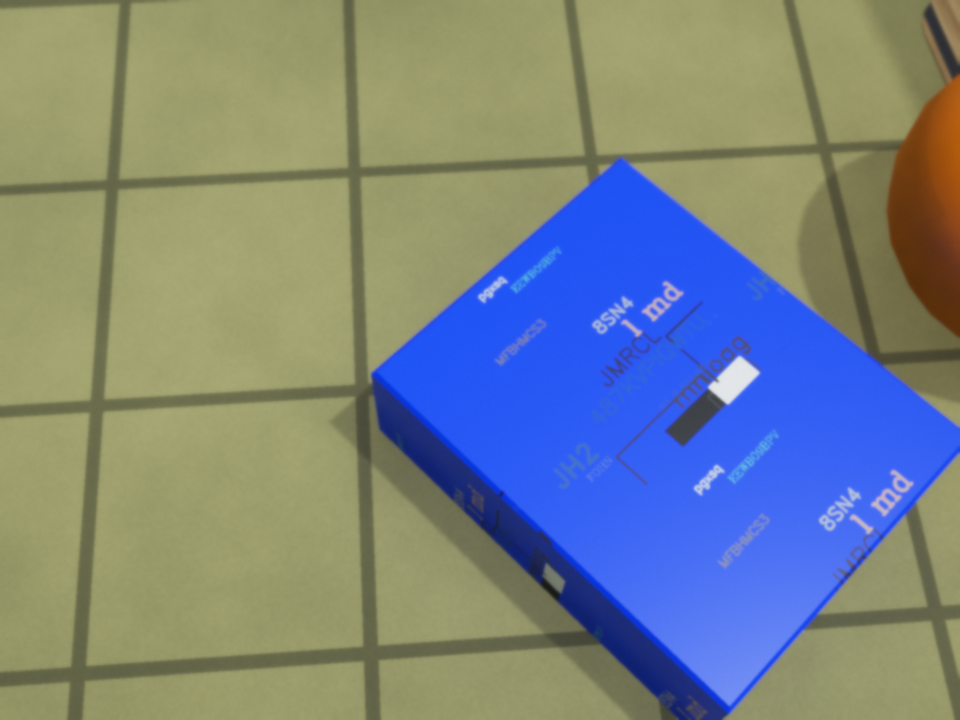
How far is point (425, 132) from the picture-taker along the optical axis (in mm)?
277

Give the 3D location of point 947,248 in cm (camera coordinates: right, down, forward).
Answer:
(8.7, -2.1, 22.2)

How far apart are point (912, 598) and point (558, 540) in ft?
0.25

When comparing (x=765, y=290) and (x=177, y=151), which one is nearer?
(x=765, y=290)

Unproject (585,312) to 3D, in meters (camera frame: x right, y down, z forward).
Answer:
(0.020, -0.009, 0.224)

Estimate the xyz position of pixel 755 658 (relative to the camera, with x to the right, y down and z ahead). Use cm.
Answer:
(4.6, 4.9, 19.7)

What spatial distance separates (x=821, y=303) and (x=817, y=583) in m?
0.08

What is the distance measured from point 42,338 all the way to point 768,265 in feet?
0.52

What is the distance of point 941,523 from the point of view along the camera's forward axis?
23.8 cm

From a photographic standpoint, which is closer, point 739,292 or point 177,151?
point 739,292

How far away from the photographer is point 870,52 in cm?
28.9

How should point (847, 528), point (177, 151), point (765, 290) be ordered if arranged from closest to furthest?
1. point (847, 528)
2. point (765, 290)
3. point (177, 151)

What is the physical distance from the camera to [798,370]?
22.0 centimetres

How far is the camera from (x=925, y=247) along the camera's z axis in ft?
0.74

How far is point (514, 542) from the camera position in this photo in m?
0.22

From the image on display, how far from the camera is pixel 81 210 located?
26.6 cm

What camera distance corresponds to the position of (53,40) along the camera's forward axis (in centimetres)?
28.6

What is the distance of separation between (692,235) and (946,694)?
9.9cm

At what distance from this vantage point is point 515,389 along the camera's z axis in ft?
0.71

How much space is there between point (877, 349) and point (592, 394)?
7.5 centimetres

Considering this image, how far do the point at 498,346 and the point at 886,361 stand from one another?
89mm

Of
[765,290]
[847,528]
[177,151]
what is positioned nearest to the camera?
[847,528]

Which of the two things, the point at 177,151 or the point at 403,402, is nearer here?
the point at 403,402
